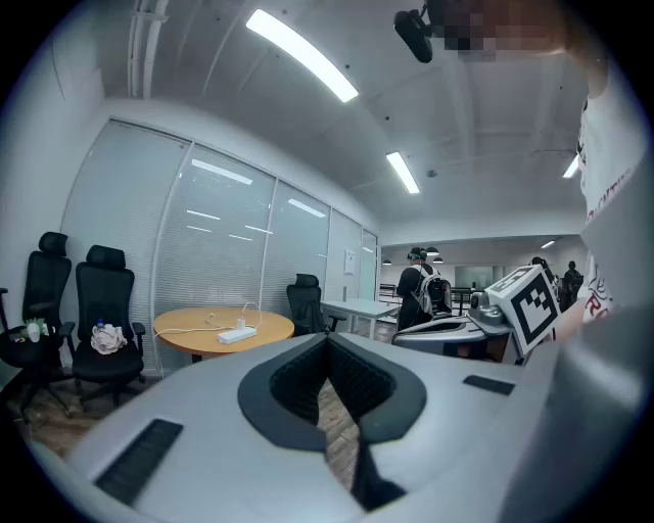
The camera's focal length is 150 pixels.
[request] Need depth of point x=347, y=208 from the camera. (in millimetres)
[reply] About 3053 millimetres from the camera.
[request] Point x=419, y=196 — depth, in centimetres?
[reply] About 321.8 centimetres from the camera.
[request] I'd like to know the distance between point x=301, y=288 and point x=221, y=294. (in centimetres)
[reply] 90.5 centimetres or so.
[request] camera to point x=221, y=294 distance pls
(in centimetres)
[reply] 134.8 centimetres from the camera.
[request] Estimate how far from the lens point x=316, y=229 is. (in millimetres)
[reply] Around 2357 millimetres.
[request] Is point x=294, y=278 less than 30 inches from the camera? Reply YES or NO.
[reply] NO
